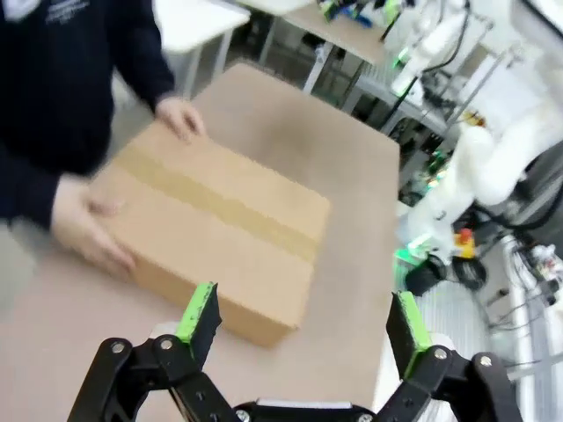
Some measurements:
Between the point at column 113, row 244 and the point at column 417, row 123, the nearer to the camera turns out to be the point at column 113, row 244.
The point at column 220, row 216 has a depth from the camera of 46 centimetres.
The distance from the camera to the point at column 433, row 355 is 9 centimetres.
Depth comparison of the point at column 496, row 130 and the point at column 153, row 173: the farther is the point at column 496, row 130.
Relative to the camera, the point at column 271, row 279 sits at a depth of 43 centimetres.
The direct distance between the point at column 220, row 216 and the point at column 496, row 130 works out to 187 centimetres.
